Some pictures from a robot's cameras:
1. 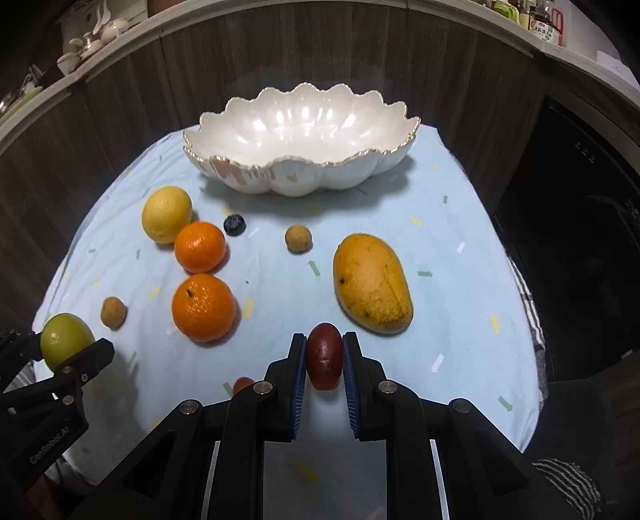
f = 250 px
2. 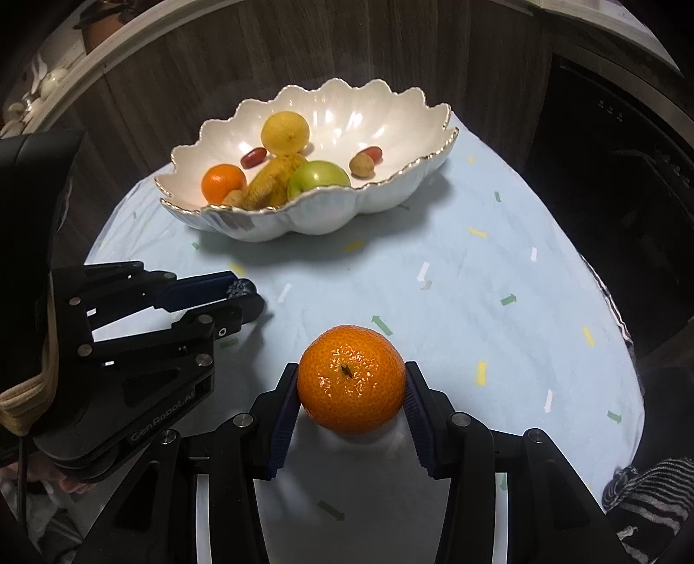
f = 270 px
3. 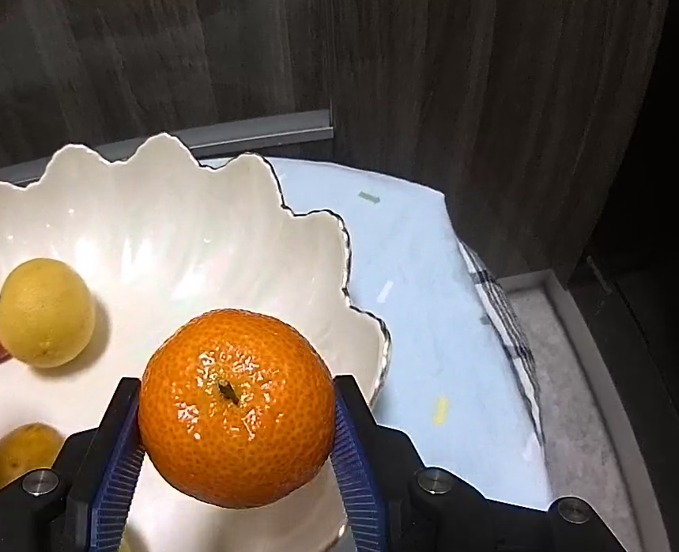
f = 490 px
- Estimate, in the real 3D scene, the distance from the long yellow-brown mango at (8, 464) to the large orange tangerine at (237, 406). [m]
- Somewhere around 0.139 meters.
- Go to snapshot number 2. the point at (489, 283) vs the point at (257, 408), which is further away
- The point at (489, 283) is further.
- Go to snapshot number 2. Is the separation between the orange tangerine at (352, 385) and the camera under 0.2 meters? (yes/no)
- yes
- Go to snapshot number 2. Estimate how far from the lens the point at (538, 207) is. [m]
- Close to 0.195 meters.
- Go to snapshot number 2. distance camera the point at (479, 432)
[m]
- Looks like 0.066 meters.
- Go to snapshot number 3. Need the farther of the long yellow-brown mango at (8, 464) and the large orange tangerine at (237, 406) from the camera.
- That's the long yellow-brown mango.
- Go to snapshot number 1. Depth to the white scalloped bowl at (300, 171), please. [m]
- 0.180 meters.
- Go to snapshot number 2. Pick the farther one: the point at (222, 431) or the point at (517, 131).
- The point at (517, 131) is farther.
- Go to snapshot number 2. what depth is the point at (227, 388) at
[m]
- 0.148 meters from the camera.
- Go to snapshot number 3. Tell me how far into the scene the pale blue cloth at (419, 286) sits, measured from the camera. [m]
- It's about 0.270 meters away.
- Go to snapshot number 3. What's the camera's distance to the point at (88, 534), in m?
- Its depth is about 0.059 meters.
